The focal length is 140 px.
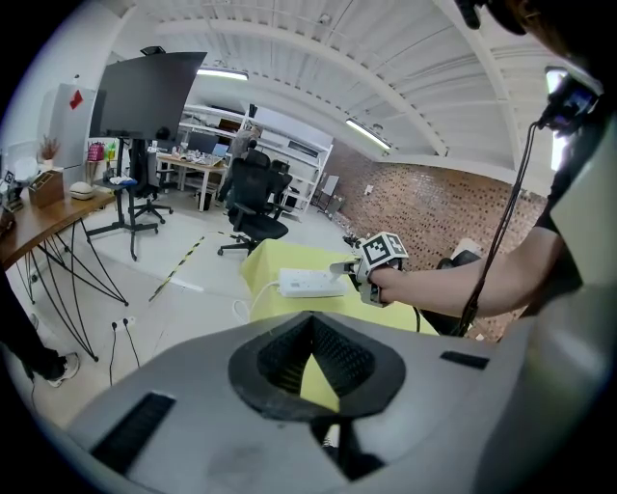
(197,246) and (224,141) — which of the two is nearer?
(197,246)

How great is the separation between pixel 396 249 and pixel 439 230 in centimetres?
275.2

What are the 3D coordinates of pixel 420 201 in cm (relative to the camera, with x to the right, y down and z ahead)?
(226.4, -84.7, 248.6)

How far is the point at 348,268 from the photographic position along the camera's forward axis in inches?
14.41

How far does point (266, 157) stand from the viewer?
1428mm

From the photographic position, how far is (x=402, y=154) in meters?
3.025

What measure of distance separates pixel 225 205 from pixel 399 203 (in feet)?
12.337

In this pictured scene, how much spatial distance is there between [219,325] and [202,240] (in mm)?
1116

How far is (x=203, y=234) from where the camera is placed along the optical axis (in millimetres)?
1610

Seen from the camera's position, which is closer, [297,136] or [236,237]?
[236,237]

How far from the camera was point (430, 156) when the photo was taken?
2.287 m

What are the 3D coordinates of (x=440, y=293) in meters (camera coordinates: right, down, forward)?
(0.223, 0.088, 0.192)

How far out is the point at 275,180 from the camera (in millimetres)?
2071

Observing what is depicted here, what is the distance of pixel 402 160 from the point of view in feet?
9.841

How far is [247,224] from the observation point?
1296 mm

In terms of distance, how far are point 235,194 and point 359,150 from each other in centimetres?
399.9

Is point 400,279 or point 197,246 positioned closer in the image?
point 400,279

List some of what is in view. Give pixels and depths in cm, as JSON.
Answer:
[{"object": "strip", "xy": [309, 283], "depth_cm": 40.9}]
